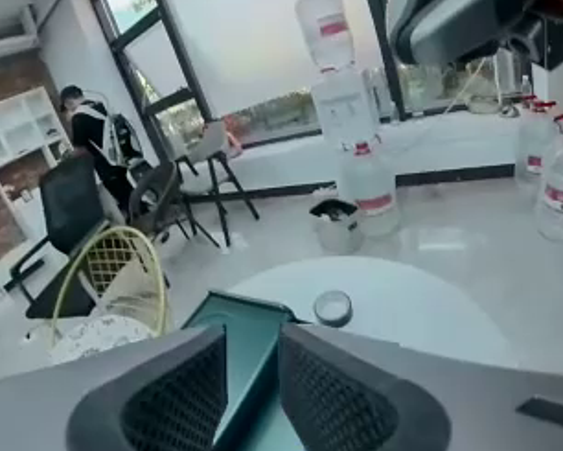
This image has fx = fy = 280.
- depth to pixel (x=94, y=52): 2.433 metres
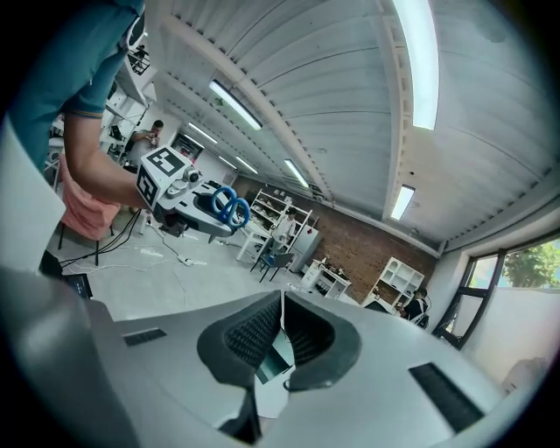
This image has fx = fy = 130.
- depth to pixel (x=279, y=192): 5.480 metres
